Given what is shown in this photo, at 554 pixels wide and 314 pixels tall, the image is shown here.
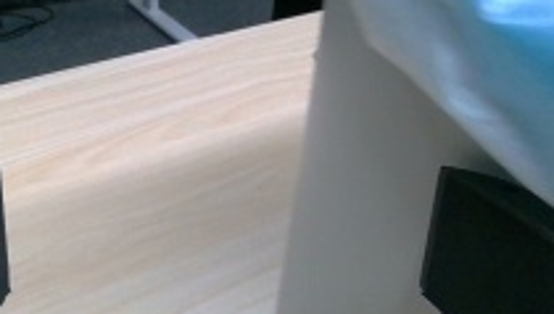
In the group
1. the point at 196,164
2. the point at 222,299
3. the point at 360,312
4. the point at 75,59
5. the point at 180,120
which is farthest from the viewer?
the point at 75,59

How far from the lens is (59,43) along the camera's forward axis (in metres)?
1.923

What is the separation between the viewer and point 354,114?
127 mm

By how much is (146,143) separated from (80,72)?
106 millimetres

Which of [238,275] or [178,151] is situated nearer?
[238,275]

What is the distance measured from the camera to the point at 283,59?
45.9cm

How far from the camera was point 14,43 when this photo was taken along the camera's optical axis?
1884mm

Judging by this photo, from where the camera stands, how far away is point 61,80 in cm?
39.4

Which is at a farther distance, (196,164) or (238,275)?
(196,164)

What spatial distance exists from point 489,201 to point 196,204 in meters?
0.229

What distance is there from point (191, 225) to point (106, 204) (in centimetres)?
4.7

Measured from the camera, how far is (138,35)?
6.707ft

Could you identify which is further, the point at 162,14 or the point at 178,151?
the point at 162,14

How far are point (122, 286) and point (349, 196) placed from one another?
0.150 metres

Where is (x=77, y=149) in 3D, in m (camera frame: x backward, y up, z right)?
(-0.330, 0.005, -0.119)

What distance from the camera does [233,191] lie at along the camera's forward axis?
31.8 centimetres

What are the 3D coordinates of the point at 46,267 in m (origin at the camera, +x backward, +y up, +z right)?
(-0.252, -0.052, -0.107)

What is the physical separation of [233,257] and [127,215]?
6.0 centimetres

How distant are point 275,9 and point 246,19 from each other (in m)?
0.644

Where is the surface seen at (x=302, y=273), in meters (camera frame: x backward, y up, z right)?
(-0.176, -0.035, 0.007)

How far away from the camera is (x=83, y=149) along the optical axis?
0.331m

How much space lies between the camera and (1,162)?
30.9 cm

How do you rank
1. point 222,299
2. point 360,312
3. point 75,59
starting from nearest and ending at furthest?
point 360,312 → point 222,299 → point 75,59
